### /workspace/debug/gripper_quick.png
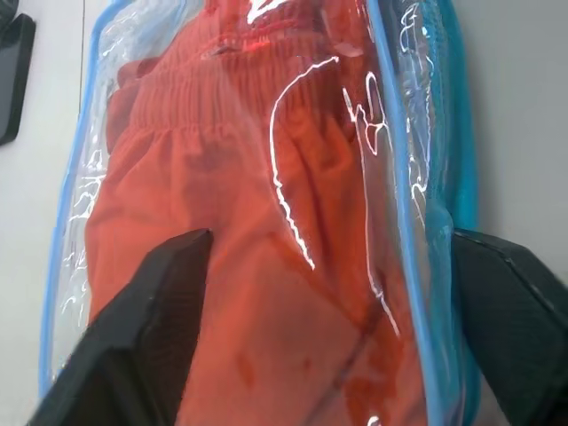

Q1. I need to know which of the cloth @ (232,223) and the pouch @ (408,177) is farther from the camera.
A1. the cloth

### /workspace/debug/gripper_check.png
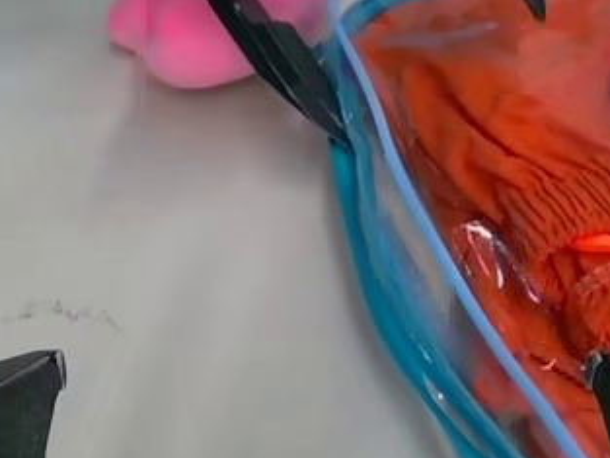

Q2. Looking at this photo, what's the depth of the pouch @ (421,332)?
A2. 22.0 cm

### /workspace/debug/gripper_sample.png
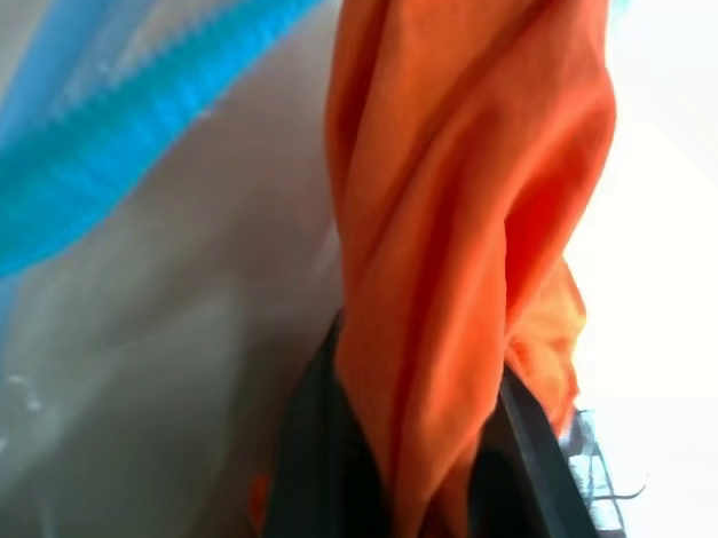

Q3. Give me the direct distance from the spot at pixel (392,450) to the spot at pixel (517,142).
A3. 4.2 cm

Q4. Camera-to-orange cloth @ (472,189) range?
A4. 5.7 cm

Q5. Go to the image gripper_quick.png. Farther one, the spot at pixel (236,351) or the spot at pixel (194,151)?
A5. the spot at pixel (194,151)

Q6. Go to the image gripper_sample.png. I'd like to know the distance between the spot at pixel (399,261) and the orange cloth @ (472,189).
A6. 1.3 cm

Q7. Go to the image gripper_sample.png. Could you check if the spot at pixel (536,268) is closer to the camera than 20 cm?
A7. yes

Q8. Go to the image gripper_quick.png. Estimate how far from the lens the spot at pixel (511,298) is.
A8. 6.9 cm

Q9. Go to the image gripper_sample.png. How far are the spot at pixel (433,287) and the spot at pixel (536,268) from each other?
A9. 2.0 cm

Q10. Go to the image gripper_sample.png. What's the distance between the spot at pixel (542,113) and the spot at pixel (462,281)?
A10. 2.4 cm

